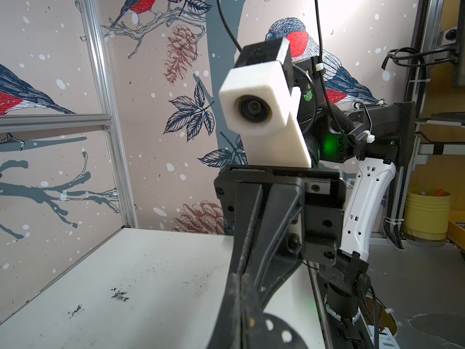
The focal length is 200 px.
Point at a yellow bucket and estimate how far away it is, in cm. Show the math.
Position in the image: (426, 208)
Edge pixels: (423, 239), (429, 188)
Apparent span = sqrt((429 - 423)^2 + (239 - 188)^2) = 51 px
Physical span ≈ 15.7 cm
Distance from the camera = focal length * physical span / apparent span = 200 * 15.7 / 51 = 61.6 cm
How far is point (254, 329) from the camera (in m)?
0.06
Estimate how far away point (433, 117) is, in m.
0.51
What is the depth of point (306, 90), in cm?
19.0
